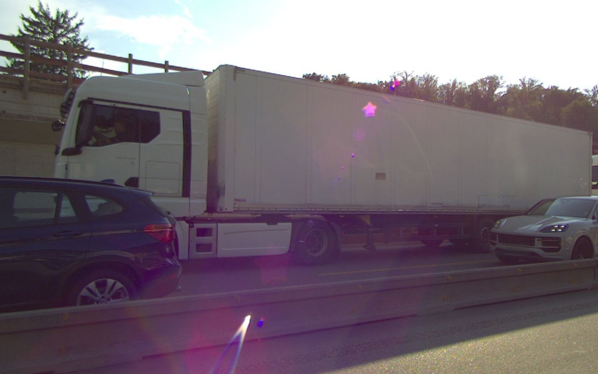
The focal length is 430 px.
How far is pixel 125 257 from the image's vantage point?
4824 mm

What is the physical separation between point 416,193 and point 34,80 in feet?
37.0

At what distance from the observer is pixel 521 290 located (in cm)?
647

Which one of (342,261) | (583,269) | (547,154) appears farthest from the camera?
(547,154)

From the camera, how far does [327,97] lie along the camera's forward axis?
9875 mm

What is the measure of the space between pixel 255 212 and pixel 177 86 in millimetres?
3608

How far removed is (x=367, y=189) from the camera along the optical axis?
10.4 meters

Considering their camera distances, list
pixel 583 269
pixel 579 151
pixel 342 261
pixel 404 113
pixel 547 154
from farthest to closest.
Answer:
1. pixel 579 151
2. pixel 547 154
3. pixel 404 113
4. pixel 342 261
5. pixel 583 269

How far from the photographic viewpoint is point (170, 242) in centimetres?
503

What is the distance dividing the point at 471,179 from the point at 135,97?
8952mm

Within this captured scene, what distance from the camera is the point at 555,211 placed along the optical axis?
9907mm

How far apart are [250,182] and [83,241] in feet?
14.9

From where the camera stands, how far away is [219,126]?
344 inches

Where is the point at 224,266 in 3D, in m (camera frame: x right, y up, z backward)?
(-1.51, -1.58, -8.91)

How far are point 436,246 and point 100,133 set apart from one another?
9577mm

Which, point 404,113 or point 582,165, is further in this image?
point 582,165

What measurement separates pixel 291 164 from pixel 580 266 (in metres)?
5.83

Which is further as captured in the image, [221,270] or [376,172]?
[376,172]

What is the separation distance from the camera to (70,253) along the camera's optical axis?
450 cm

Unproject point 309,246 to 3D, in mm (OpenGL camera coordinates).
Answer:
(247, -1319, -9907)

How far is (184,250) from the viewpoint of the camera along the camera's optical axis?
5.09m

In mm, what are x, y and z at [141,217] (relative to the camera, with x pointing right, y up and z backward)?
(-1761, -334, -4959)
